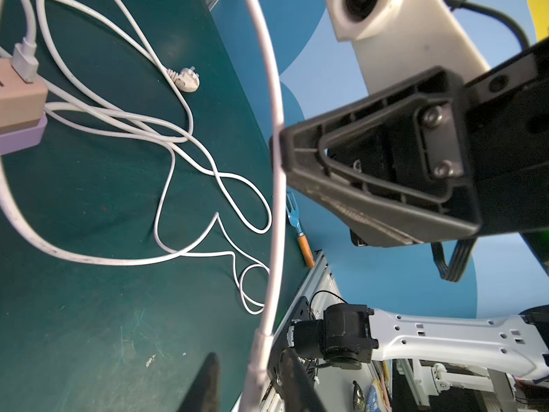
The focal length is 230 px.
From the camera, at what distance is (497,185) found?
9.5cm

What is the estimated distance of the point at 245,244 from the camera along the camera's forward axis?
0.406 meters

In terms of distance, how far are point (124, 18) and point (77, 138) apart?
0.228m

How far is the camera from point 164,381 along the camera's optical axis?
0.223 meters

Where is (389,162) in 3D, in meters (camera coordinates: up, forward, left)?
(0.017, 0.106, -0.049)

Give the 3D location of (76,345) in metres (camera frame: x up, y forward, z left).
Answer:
(-0.113, 0.175, 0.173)

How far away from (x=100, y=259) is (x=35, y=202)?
7.1 centimetres

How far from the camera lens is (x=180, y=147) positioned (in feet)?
1.164

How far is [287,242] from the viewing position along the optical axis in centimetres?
53.6

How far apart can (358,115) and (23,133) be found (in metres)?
0.252

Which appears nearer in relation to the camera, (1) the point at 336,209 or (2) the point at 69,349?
(1) the point at 336,209

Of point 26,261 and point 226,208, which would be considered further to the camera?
point 226,208

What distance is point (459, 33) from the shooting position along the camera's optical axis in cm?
11.3

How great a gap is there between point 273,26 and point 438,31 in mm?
575

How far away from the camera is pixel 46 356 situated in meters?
0.158

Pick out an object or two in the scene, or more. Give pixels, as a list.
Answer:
- white cable (277, 221)

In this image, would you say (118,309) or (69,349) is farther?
(118,309)

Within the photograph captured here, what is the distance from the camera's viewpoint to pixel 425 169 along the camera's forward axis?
9.5cm
